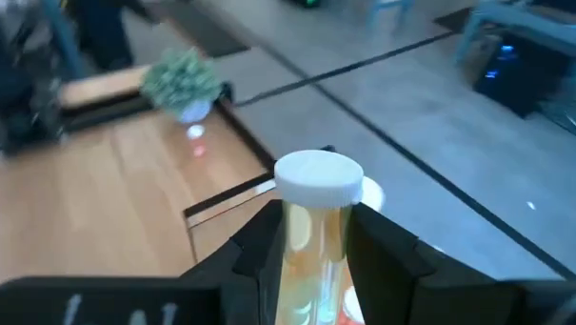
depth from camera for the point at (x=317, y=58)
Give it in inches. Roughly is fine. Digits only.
104
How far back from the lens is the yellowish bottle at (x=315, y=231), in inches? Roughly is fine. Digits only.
4
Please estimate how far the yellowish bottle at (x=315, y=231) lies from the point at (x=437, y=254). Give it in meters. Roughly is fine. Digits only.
0.04
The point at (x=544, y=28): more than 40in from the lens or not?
yes
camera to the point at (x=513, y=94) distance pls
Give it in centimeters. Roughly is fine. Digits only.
232
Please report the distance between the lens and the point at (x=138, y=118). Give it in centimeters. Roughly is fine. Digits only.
66
